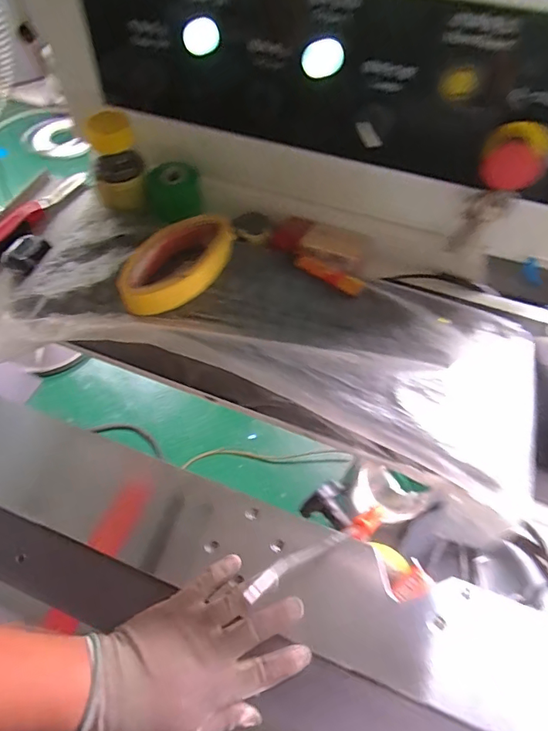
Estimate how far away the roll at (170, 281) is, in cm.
42.7
